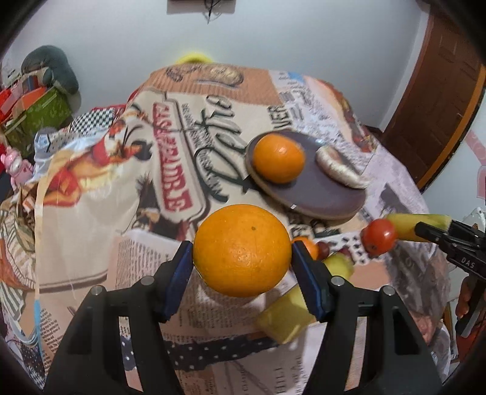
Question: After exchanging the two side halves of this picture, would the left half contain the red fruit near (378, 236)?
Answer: Yes

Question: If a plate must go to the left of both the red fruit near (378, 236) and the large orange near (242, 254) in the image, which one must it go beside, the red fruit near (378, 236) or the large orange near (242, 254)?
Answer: The large orange

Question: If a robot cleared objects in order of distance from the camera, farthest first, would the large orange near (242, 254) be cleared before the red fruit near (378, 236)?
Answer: No

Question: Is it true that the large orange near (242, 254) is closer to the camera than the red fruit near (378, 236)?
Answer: Yes

